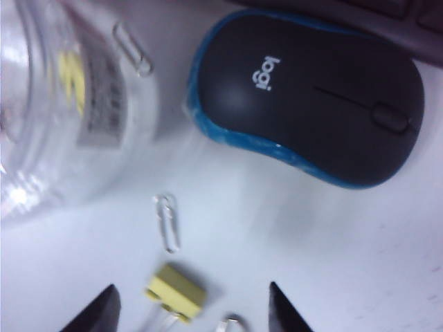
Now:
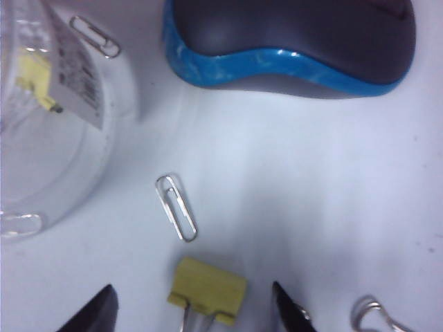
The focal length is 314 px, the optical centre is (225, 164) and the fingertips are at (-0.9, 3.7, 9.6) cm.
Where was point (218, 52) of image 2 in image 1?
[225, 126]
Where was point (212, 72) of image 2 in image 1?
[218, 136]
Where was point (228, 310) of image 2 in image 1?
[187, 314]
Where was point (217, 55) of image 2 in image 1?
[223, 128]
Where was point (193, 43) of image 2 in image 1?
[207, 110]
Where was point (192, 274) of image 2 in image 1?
[166, 278]
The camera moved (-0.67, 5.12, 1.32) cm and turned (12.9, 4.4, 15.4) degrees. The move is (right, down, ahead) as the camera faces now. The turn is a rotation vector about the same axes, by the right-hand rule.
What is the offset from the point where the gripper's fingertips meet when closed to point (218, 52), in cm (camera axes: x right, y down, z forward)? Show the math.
In image 1: (225, 126)
Lens distortion: small
With the camera's turn undone = (225, 126) rotated by (-12.9, -4.4, -15.4) degrees = (200, 201)
Disparity in y = 201 - 52 = 149 px
Pixels from centre = 201 - 164 = 37 px
Depth = (focal length × move down - pixels from centre × move ahead) / disparity = (314 × 5.12 - 37 × 1.32) / 149 = (1607.68 - 48.84) / 149 = 1558.84 / 149 = 10.5 cm
Right of the camera = (x - centre x) × depth / focal length = (218 - 225) × 10.5 / 314 = -0.2 cm
Down from the camera = (y - centre y) × depth / focal length = (52 - 164) × 10.5 / 314 = -3.7 cm
From the fingertips = (right, down, depth) - fingertips = (-0.2, -3.7, 10.5) - (-0.9, 3.7, 9.6) = (0.7, -7.4, 0.9) cm
Would the fingertips close on that exact spot? no
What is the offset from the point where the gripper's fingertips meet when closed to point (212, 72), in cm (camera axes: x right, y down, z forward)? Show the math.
In image 1: (218, 136)
Lens distortion: small
With the camera's turn undone = (218, 136) rotated by (-12.9, -4.4, -15.4) degrees = (196, 212)
Disparity in y = 212 - 72 = 140 px
Pixels from centre = 212 - 164 = 48 px
Depth = (focal length × move down - pixels from centre × move ahead) / disparity = (314 × 5.12 - 48 × 1.32) / 140 = (1607.68 - 63.36) / 140 = 1544.32 / 140 = 11.0 cm
Right of the camera = (x - centre x) × depth / focal length = (212 - 225) × 11.0 / 314 = -0.5 cm
Down from the camera = (y - centre y) × depth / focal length = (72 - 164) × 11.0 / 314 = -3.2 cm
From the fingertips = (right, down, depth) - fingertips = (-0.5, -3.2, 11.0) - (-0.9, 3.7, 9.6) = (0.4, -6.9, 1.4) cm
Would the fingertips close on that exact spot? no
